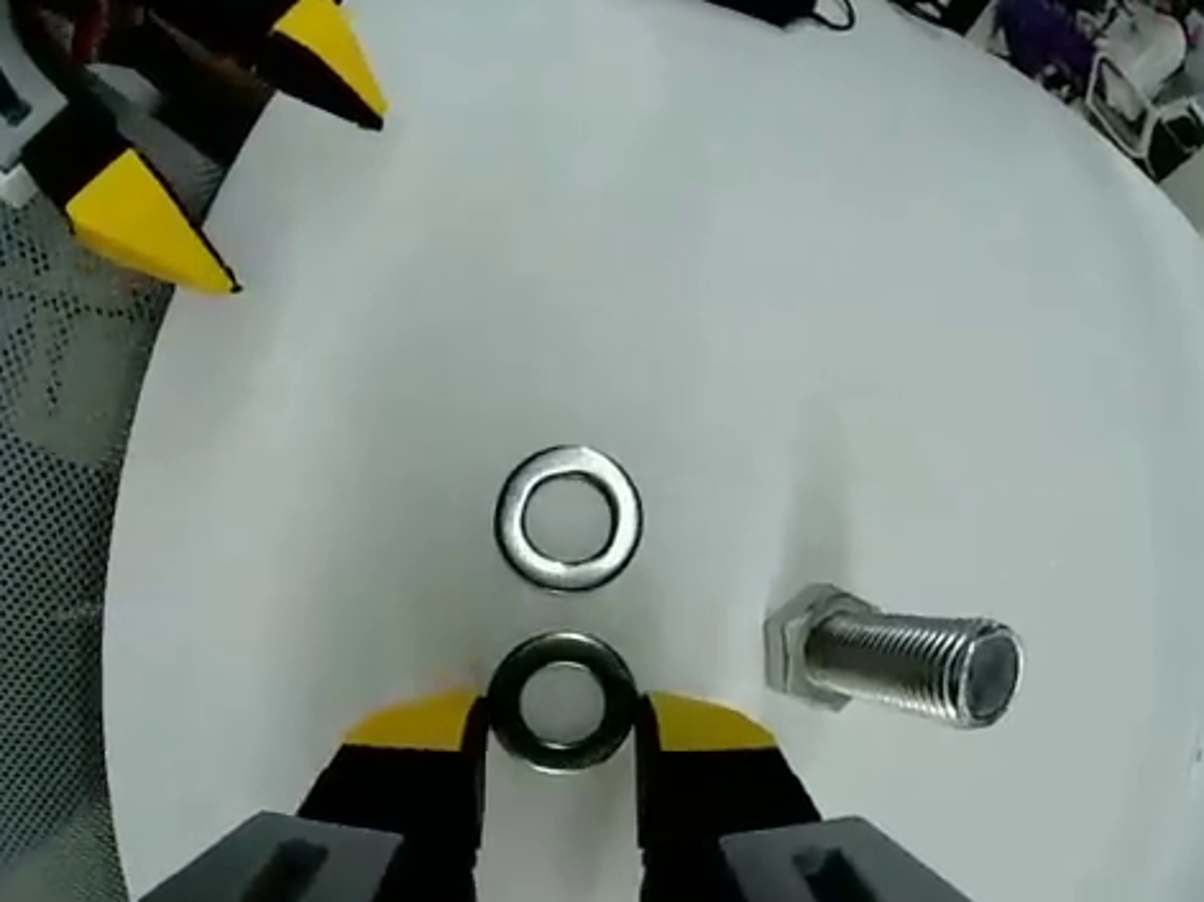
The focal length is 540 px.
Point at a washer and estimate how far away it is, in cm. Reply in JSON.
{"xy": [599, 471], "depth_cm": 13.5}
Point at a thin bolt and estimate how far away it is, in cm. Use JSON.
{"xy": [952, 670], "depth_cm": 6.3}
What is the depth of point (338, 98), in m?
0.12
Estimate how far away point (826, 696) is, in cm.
11.0
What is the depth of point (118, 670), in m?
0.12
